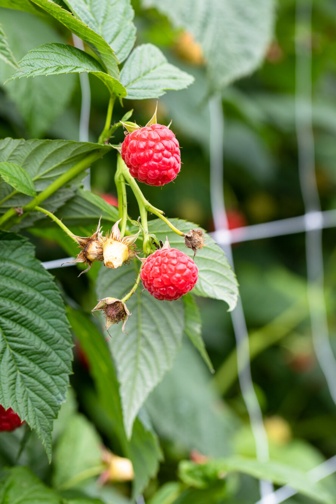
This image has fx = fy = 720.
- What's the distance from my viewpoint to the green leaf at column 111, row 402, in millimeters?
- Around 320mm.
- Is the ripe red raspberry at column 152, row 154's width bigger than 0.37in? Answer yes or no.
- Yes.
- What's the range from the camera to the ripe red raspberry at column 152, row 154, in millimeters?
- Around 227mm.
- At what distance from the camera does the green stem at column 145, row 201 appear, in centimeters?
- Around 24.4cm.
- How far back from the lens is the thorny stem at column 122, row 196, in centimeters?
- Around 24.6cm.
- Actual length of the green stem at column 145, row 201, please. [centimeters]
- Around 3.4cm.
